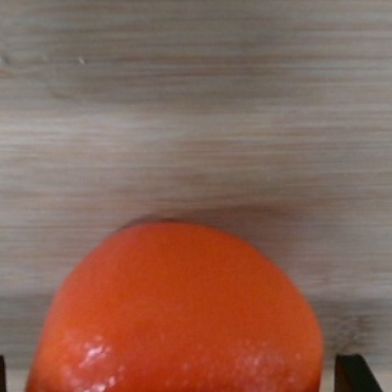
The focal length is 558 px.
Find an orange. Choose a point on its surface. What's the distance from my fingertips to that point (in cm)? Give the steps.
Where the fingertips would meet: pixel (172, 367), depth ≈ 16.4 cm
Orange: pixel (174, 353), depth ≈ 11.1 cm
Forward = object depth - fingertip depth = 11.1 - 16.4 = -5.3 cm
Right of the fingertips ≈ 0.4 cm
Down from the fingertips ≈ -2.3 cm
Distance = √(forward² + right² + down²) = √((-5.3)² + 0.4² + (-2.3)²) = 5.8 cm
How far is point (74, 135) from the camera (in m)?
0.137
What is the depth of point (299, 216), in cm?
14.5
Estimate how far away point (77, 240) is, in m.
0.148
